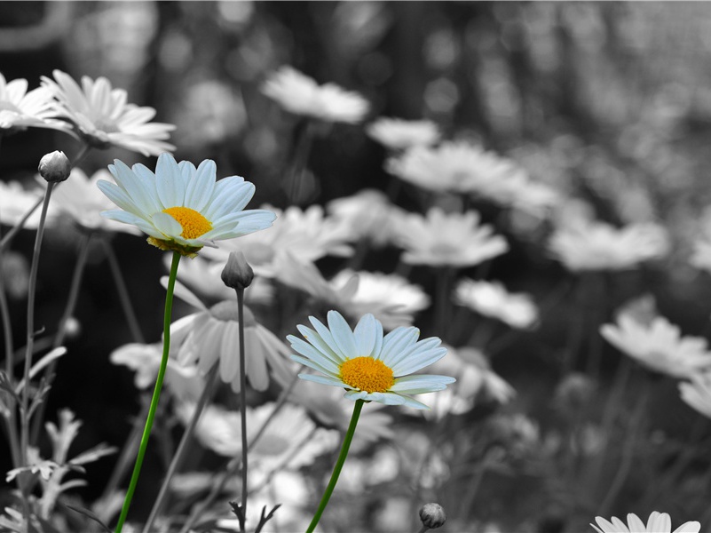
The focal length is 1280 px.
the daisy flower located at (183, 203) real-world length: 1.6 inches
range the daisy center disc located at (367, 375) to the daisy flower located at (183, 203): 2.4 inches
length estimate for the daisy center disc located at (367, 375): 0.5 inches
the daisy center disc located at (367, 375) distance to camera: 11.7 inches
